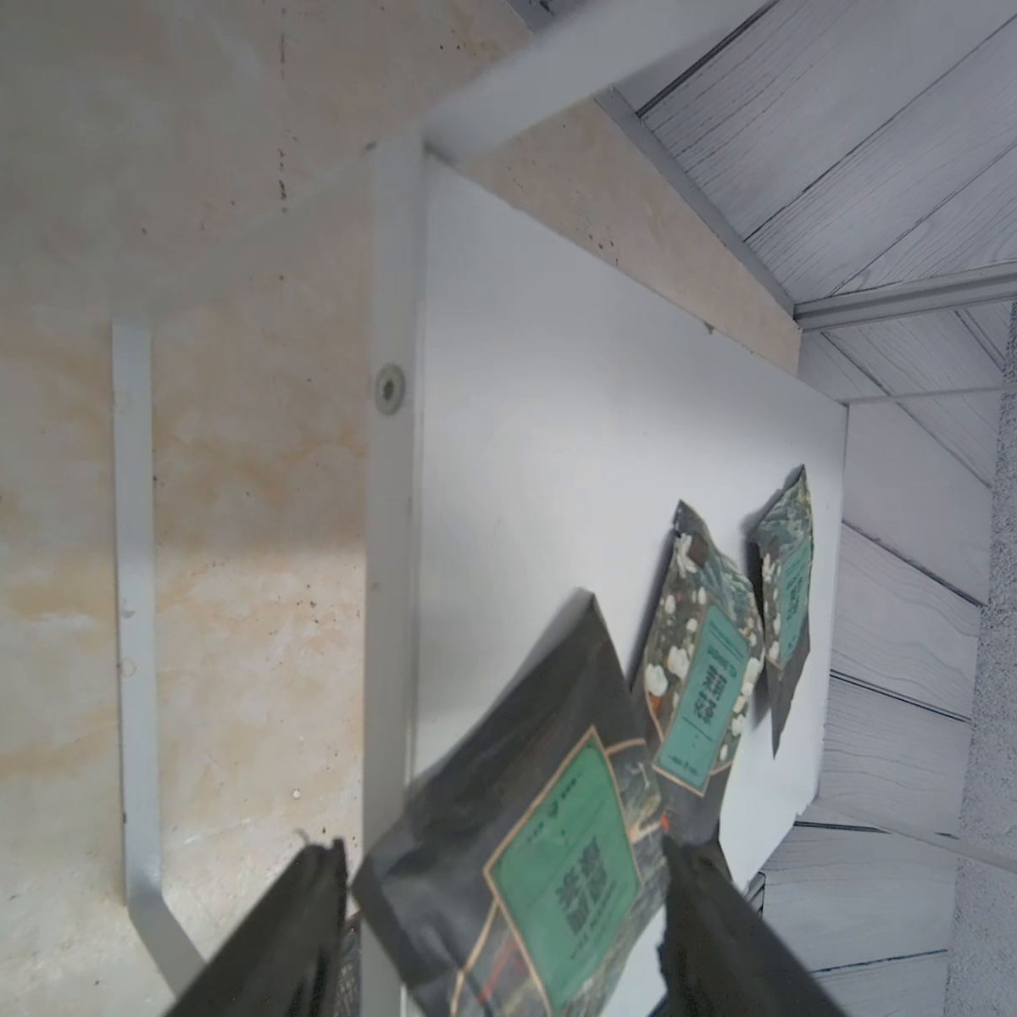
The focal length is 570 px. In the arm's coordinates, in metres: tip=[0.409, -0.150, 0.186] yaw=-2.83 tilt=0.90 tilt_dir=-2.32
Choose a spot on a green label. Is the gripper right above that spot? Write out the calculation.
Green label: pixel (712, 690)
Going straight down, the gripper lands at: (463, 848)
Gap right in the image ≈ 0.102 m
Gap up in the image ≈ 0.003 m
Image right, in the arm's axes = (cos(yaw), sin(yaw)) = (cos(-2.83), sin(-2.83)) = (-0.952, -0.307)
Image up, in the arm's axes = (-sin(yaw), cos(yaw)) = (0.307, -0.952)
Move = gap right × image right + gap up × image up = 0.102 × (-0.952, -0.307) + 0.003 × (0.307, -0.952) = (-0.096, -0.034) m
Goal = tip + move = (0.409, -0.150) + (-0.096, -0.034) = (0.313, -0.184) m
Length of the move = √((-0.096)² + (-0.034)²) = 0.102 m
Lined up (within 0.02 m)? 0.102 ≥ 0.02, so no
